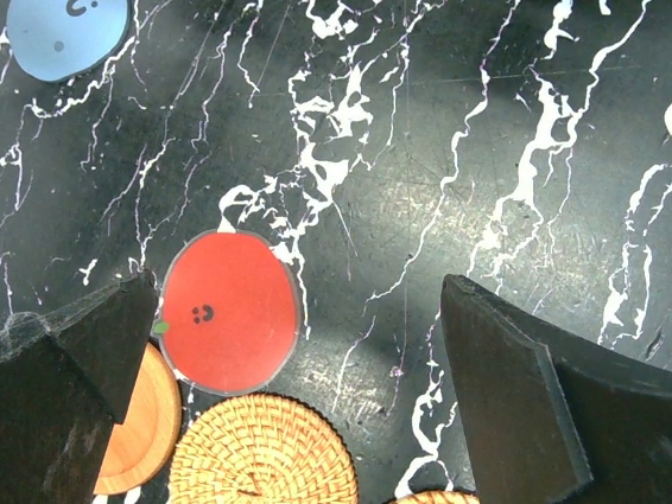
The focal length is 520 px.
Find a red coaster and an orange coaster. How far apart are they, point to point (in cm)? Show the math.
Red coaster: at (229, 297), depth: about 27.9 cm
Orange coaster: at (143, 439), depth: about 27.5 cm
Difference in the image plane: about 8.9 cm
Depth difference = 27.9 - 27.5 = 0.4 cm
Straight-line distance = sqrt(difference in the image plane^2 + depth difference^2) = sqrt(8.9^2 + 0.4^2) = 8.9 cm
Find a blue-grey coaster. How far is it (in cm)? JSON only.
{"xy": [69, 6], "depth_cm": 31.4}
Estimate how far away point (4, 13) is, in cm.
32.5
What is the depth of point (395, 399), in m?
0.259
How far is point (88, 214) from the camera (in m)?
0.301
